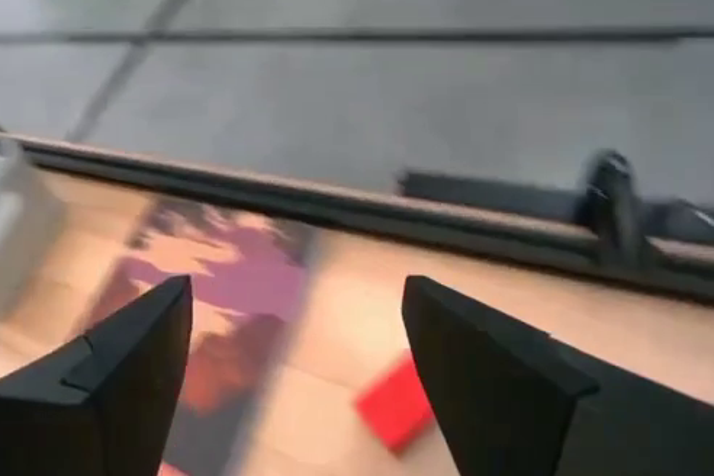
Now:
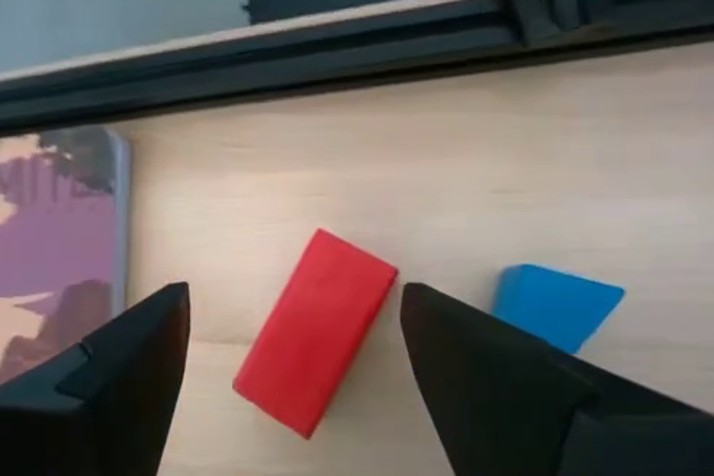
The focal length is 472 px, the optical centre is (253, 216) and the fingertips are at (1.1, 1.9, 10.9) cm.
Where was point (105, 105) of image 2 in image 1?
[319, 216]
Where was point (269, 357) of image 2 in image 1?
[380, 392]
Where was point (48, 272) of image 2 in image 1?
[247, 300]
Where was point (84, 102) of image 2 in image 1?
[307, 211]
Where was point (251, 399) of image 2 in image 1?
[362, 416]
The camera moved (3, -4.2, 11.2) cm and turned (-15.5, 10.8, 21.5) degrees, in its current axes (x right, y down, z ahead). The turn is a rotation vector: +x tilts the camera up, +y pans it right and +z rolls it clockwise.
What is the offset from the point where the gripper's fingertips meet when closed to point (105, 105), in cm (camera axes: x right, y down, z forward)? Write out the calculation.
In image 1: (319, 216)
Lens distortion: small
With the camera's turn undone = (319, 216) rotated by (15.5, -10.8, -21.5) degrees = (203, 80)
Shift in x = 203 - 105 = 98 px
Pixels from centre = 203 - 253 = -50 px
Depth = (focal length * move right - pixels from centre * move ahead) / shift = (472 * 3 - (-50) * 11.2) / 98 = (1416 - (-560)) / 98 = 1976 / 98 = 20.2 cm
Right of the camera = (x - centre x) * depth / focal length = (105 - 253) * 20.2 / 472 = -6.3 cm
Down from the camera = (y - centre y) * depth / focal length = (105 - 216) * 20.2 / 472 = -4.8 cm
Offset = (right, down, depth) - fingertips = (-6.3, -4.8, 20.2) - (1.1, 1.9, 10.9) = (-7.4, -6.7, 9.3) cm
Between the fingers? no
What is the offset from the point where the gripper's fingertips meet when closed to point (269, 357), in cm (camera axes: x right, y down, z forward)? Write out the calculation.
In image 1: (380, 392)
Lens distortion: small
With the camera's turn undone = (380, 392) rotated by (15.5, -10.8, -21.5) degrees = (314, 218)
Shift in y = 218 - 357 = -139 px
Pixels from centre = 218 - 216 = 2 px
Depth = (focal length * move down - pixels from centre * move ahead) / shift = (472 * (-4.2) - 2 * 11.2) / (-139) = (-1982.4 - 22.4) / (-139) = -2004.8 / (-139) = 14.4 cm
Right of the camera = (x - centre x) * depth / focal length = (269 - 253) * 14.4 / 472 = 0.5 cm
Down from the camera = (y - centre y) * depth / focal length = (357 - 216) * 14.4 / 472 = 4.3 cm
Offset = (right, down, depth) - fingertips = (0.5, 4.3, 14.4) - (1.1, 1.9, 10.9) = (-0.6, 2.4, 3.5) cm
Between the fingers? no
